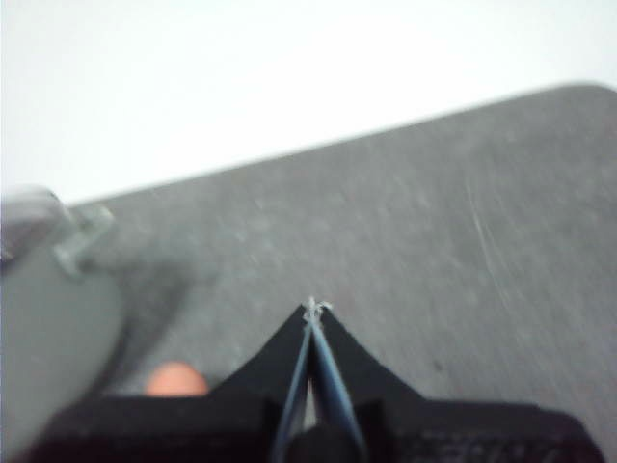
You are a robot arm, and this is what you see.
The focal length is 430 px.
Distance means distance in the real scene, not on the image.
**Question:** Measure point 384,52 to point 546,265, straight line.
**Answer:** 17.5 in

**Question:** What distance is point 303,75 from the camera at?
**Answer:** 27.1 in

**Question:** Report the depth value at point 384,52.
**Answer:** 26.5 in

